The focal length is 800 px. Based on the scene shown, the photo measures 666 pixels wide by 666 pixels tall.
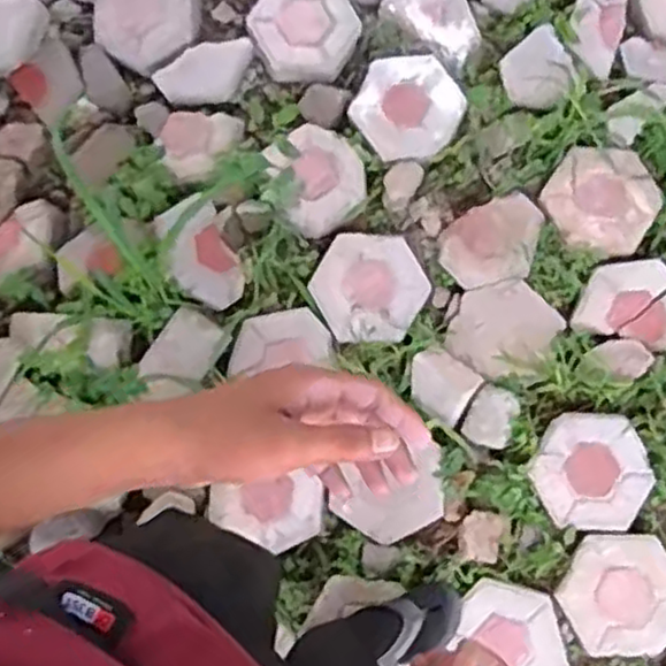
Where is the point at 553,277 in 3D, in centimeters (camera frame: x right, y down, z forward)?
(40.6, -10.1, 145.2)

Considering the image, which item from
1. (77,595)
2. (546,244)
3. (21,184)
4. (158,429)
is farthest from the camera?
(21,184)

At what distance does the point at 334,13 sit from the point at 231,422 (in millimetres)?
1357

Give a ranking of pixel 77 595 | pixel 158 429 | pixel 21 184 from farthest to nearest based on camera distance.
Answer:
pixel 21 184
pixel 77 595
pixel 158 429

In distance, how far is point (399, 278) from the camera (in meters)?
1.486

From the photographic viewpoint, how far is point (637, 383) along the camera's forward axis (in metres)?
1.396

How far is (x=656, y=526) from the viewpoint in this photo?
1.331 metres

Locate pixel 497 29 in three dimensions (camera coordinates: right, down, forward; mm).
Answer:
(325, -596, 1585)

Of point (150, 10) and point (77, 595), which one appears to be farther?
point (150, 10)

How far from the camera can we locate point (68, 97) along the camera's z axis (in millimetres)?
1668

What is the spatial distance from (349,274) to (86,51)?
719 mm

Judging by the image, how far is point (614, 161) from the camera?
1.472 meters

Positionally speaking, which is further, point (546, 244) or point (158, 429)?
point (546, 244)

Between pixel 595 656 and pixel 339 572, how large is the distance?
1.493ft

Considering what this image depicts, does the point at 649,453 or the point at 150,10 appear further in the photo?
the point at 150,10

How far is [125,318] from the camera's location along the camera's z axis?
145.9 cm

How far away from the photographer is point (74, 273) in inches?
59.71

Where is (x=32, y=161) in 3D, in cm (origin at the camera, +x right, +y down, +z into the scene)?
(-57.6, -32.9, 160.7)

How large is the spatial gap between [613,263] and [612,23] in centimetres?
48.1

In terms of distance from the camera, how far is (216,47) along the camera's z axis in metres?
1.630

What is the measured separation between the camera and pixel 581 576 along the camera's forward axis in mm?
1320

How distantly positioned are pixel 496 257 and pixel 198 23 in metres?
0.762

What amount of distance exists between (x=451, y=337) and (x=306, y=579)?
50.4 centimetres
